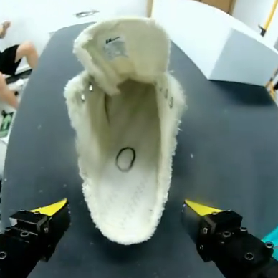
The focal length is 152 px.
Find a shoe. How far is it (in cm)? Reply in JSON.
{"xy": [123, 145], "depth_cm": 18.5}
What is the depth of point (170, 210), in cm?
16.5
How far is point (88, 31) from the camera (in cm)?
10.0
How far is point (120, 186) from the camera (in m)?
0.16
